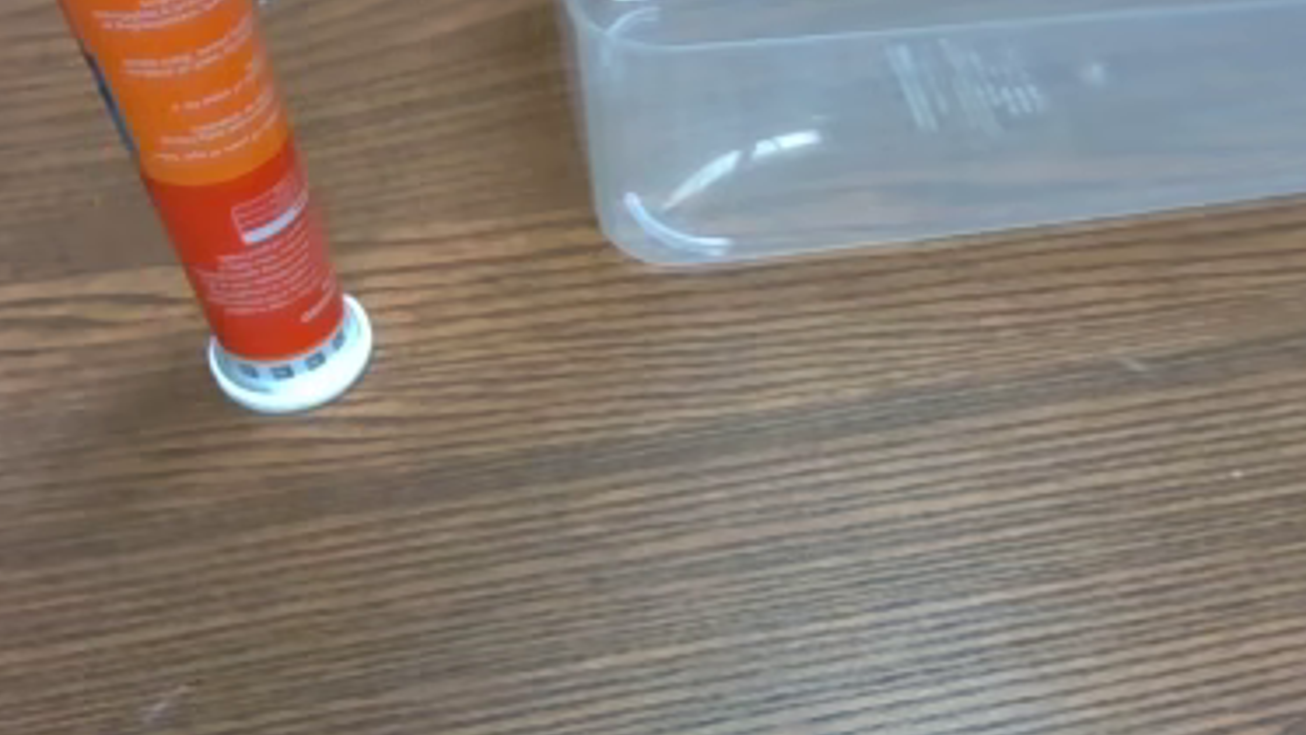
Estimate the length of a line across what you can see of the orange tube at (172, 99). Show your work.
Physical size ≈ 2.5 cm
Opposite edges: (122, 121), (263, 60)
Apparent size = √((263 - 122)² + (121 - 60)²) = 154 px
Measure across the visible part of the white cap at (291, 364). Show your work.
Physical size ≈ 3.3 cm
Opposite edges: (221, 388), (374, 337)
Apparent size = √((374 - 221)² + (388 - 337)²) = 161 px
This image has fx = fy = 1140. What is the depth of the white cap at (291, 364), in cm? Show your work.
Depth = focal length × physical size / apparent size = 1140 × 3.3 / 161 = 23.4 cm
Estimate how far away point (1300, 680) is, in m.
0.220
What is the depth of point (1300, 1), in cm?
24.3
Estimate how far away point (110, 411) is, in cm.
24.2
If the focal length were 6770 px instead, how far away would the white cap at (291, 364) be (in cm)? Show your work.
Depth = focal length × physical size / apparent size = 6770 × 3.3 / 161 = 138.8 cm
